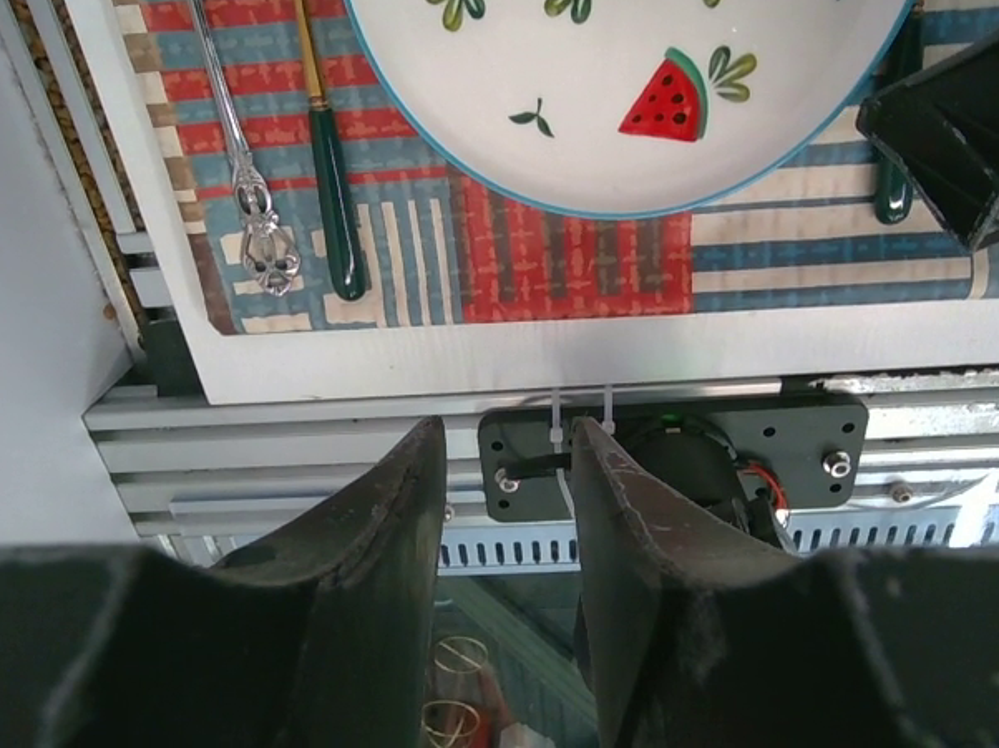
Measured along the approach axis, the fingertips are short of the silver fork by 5.5 inches.
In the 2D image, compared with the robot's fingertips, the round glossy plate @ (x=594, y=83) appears higher.
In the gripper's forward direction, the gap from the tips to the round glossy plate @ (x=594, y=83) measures 6.4 inches.
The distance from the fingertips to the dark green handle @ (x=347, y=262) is 6.6 inches.
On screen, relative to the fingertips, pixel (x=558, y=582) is lower.
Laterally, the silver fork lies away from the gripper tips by 4.3 inches to the left.
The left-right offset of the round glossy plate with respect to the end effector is 1.3 inches to the right.
